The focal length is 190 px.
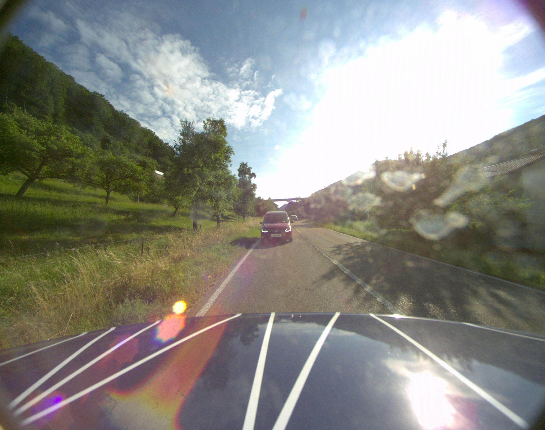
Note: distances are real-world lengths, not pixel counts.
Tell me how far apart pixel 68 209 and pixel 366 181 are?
2140 cm

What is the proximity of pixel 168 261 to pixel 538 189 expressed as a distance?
3408cm

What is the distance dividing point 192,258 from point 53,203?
15.5 m

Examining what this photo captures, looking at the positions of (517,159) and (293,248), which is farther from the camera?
(517,159)

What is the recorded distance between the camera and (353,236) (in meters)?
12.8

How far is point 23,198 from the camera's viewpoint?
14834 mm

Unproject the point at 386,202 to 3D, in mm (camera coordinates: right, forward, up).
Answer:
(6957, 11814, 876)

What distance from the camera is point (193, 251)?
27.5ft

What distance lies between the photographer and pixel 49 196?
61.7 ft

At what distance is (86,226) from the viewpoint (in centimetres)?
1129

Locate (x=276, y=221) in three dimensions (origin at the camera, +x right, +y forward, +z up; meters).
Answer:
(0.18, 12.84, -0.29)

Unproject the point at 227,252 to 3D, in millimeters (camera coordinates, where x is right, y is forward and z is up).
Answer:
(-2015, 8359, -1535)

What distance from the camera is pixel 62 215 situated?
1152 centimetres

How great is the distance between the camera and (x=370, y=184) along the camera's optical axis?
43.9 ft

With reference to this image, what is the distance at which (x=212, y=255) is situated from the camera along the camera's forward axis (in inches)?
302

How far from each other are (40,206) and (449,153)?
25316 mm

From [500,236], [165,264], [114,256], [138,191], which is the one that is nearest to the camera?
[165,264]

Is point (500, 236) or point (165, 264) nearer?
point (165, 264)

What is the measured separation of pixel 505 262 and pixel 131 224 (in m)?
24.2

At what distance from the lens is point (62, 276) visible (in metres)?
4.58

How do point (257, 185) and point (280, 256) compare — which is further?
point (257, 185)

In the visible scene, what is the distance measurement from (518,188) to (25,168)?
4596 cm

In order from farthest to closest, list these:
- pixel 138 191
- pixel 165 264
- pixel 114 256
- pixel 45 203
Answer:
pixel 138 191
pixel 45 203
pixel 114 256
pixel 165 264
